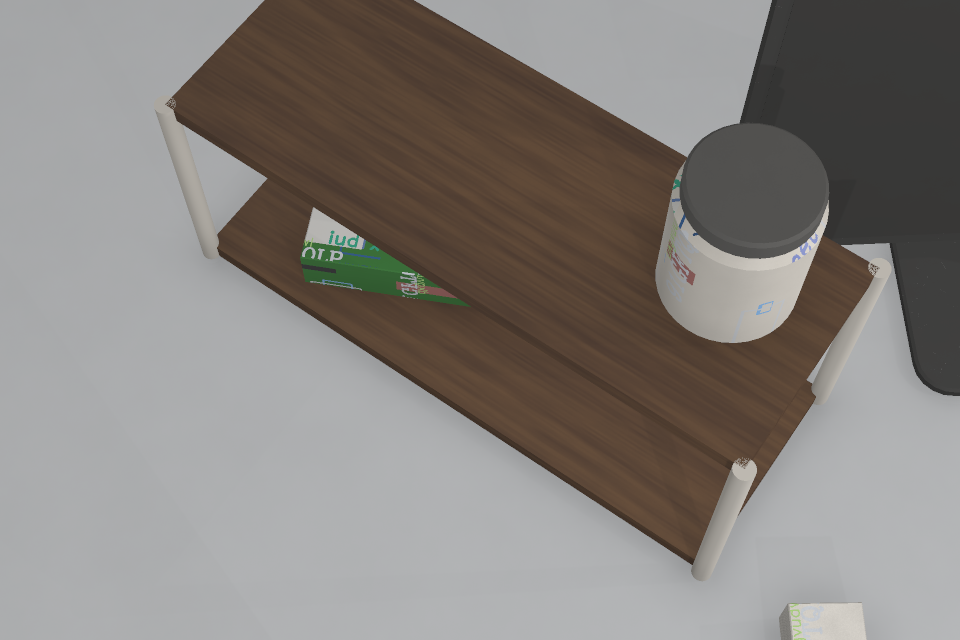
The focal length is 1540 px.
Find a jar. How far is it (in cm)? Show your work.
Location: (741, 232)
Opposite edges: (668, 208), (813, 257)
Span in the image = √((813 − 668)² + (257 − 208)²) = 153 px
Physical span ≈ 8.1 cm
Distance from the camera = focal length × physical span ÷ span in the image = 1540 × 8.1 ÷ 153 = 81.5 cm
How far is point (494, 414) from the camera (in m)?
1.070
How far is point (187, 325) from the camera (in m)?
1.115
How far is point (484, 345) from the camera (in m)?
1.094
